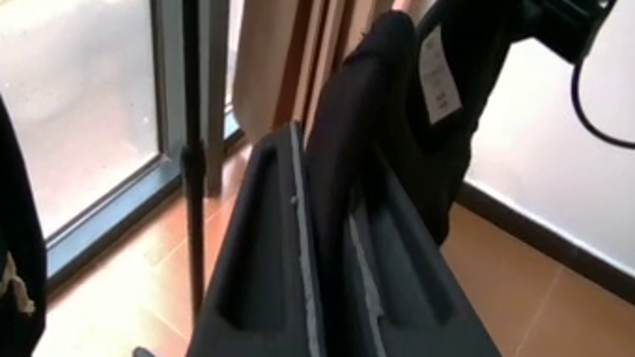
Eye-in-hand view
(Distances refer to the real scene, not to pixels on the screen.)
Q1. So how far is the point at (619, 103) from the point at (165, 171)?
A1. approximately 3.7 ft

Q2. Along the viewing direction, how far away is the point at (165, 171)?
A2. approximately 5.3 ft

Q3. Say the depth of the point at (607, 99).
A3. approximately 4.6 ft

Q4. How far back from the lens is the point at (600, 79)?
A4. approximately 4.5 ft

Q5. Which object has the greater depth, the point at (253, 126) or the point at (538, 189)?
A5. the point at (538, 189)

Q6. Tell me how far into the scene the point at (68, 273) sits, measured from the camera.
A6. approximately 4.7 ft

